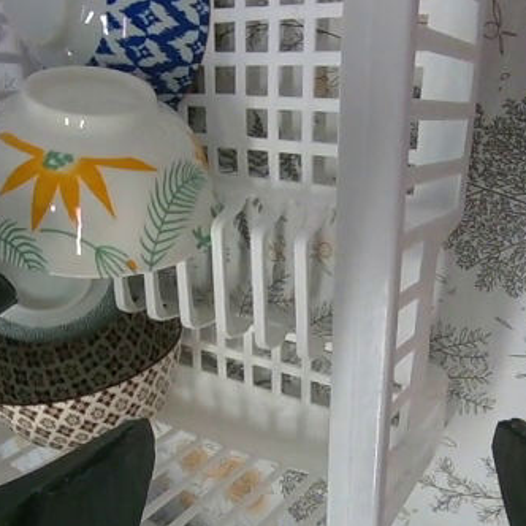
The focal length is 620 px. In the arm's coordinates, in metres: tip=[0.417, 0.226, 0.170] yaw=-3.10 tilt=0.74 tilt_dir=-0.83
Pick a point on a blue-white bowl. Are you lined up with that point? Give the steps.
Blue-white bowl: at (111, 8)
Going straight down, the gripper lands at: (356, 390)
Offset right in the image ≈ -0.173 m
Offset up in the image ≈ 0.117 m
Image right, in the arm's axes = (cos(yaw), sin(yaw)) = (cos(-3.10), sin(-3.10)) = (-0.999, -0.042)
Image up, in the arm's axes = (-sin(yaw), cos(yaw)) = (0.042, -0.999)
Move = offset right · image right + offset up · image up = -0.173 · (-0.999, -0.042) + 0.117 · (0.042, -0.999) = (0.178, -0.110) m
Target = tip + move = (0.417, 0.226) + (0.178, -0.110) = (0.595, 0.116) m
Length of the move = √(0.178² + (-0.110)²) = 0.209 m
Lined up (within 0.02 m)? 0.209 ≥ 0.02, so no
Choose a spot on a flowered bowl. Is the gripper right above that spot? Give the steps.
Flowered bowl: at (87, 182)
Going straight down, the gripper lands at: (356, 390)
Offset right in the image ≈ -0.142 m
Offset up in the image ≈ 0.045 m
Image right, in the arm's axes = (cos(yaw), sin(yaw)) = (cos(-3.10), sin(-3.10)) = (-0.999, -0.042)
Image up, in the arm's axes = (-sin(yaw), cos(yaw)) = (0.042, -0.999)
Move = offset right · image right + offset up · image up = -0.142 · (-0.999, -0.042) + 0.045 · (0.042, -0.999) = (0.144, -0.039) m
Target = tip + move = (0.417, 0.226) + (0.144, -0.039) = (0.561, 0.187) m
Length of the move = √(0.144² + (-0.039)²) = 0.149 m
Lined up (within 0.02 m)? 0.149 ≥ 0.02, so no
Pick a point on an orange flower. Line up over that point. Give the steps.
Orange flower: at (56, 170)
Going straight down, the gripper lands at: (356, 390)
Offset right in the image ≈ -0.151 m
Offset up in the image ≈ 0.050 m
Image right, in the arm's axes = (cos(yaw), sin(yaw)) = (cos(-3.10), sin(-3.10)) = (-0.999, -0.042)
Image up, in the arm's axes = (-sin(yaw), cos(yaw)) = (0.042, -0.999)
Move = offset right · image right + offset up · image up = -0.151 · (-0.999, -0.042) + 0.050 · (0.042, -0.999) = (0.153, -0.044) m
Target = tip + move = (0.417, 0.226) + (0.153, -0.044) = (0.570, 0.182) m
Length of the move = √(0.153² + (-0.044)²) = 0.159 m
Lined up before the move (within 0.02 m)? 0.159 ≥ 0.02, so no
